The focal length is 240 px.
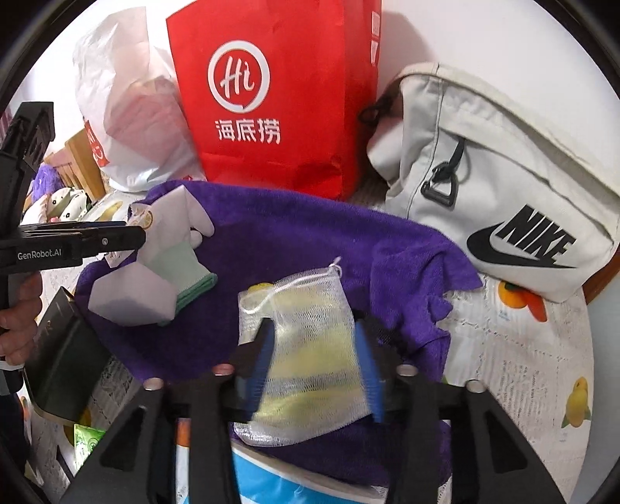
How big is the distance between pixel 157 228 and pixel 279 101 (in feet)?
0.544

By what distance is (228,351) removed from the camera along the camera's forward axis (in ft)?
0.554

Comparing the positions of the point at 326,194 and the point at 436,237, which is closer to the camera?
the point at 436,237

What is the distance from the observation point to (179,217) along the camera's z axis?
19.7 cm

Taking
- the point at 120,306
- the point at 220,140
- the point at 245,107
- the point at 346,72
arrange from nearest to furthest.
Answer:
1. the point at 120,306
2. the point at 346,72
3. the point at 245,107
4. the point at 220,140

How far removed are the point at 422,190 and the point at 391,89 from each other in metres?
0.115

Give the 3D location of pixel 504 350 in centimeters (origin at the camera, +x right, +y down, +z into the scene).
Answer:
(17.9, 8.2, 16.2)

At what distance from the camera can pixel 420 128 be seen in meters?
0.175

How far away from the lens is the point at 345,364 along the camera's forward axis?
132 millimetres

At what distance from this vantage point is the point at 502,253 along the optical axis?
0.175 metres

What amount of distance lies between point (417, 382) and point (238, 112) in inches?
10.94

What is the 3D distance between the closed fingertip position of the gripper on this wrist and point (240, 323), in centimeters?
6.4

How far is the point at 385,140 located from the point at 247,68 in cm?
15.9

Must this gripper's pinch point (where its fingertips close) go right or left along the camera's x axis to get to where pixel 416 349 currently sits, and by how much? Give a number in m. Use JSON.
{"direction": "right", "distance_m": 0.068}

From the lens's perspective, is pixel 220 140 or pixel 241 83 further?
pixel 220 140

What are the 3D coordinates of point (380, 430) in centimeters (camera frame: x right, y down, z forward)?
(4.3, 11.0, 12.5)

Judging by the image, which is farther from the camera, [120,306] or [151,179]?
[151,179]

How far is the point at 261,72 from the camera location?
0.557 ft

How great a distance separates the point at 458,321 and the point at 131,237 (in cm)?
28.3

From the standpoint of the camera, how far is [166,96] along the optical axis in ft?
0.826

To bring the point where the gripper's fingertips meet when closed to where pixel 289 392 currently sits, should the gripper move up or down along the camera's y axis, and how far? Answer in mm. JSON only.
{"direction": "down", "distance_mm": 37}

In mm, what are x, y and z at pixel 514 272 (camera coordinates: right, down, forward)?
(204, 9, 181)

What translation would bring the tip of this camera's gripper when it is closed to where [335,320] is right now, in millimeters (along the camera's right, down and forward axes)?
(12, -1, 17)

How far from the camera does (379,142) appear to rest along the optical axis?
218 mm

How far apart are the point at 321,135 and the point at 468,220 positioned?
0.517 ft

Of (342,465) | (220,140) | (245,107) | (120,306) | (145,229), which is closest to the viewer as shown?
(342,465)

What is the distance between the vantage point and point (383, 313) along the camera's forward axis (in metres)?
0.183
